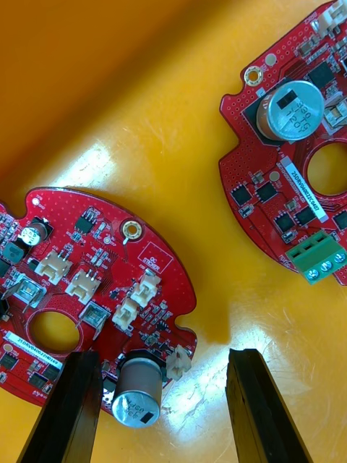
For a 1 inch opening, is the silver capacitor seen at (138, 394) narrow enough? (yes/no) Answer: yes
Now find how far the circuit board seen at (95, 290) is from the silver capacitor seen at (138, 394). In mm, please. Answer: 35 millimetres
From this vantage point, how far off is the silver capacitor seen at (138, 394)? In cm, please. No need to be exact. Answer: 9 centimetres
